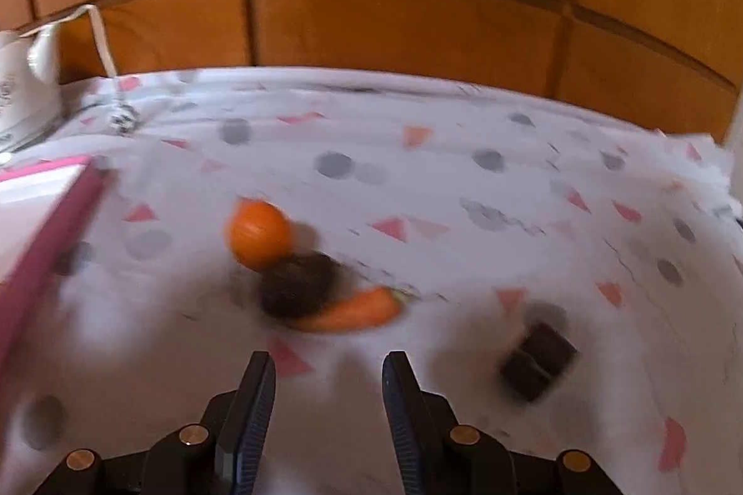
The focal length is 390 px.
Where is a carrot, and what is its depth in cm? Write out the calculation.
Pixel: (355, 310)
Opposite edges: (293, 326), (404, 300)
Span in pixels = sqrt((404 - 293)^2 + (326 - 300)^2) = 114 px
Physical span ≈ 5.8 cm
Depth = focal length * physical span / span in pixels = 390 * 5.8 / 114 = 19.8 cm
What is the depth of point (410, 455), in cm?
7.9
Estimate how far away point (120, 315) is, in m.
0.20
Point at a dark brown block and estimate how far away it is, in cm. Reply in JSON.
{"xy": [540, 360], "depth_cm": 15.0}
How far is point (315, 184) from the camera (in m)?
0.30
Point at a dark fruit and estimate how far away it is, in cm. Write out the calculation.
Pixel: (299, 285)
Opposite edges: (259, 298), (339, 273)
Span in pixels = sqrt((339 - 259)^2 + (298 - 273)^2) = 84 px
Physical span ≈ 4.3 cm
Depth = focal length * physical span / span in pixels = 390 * 4.3 / 84 = 20.0 cm
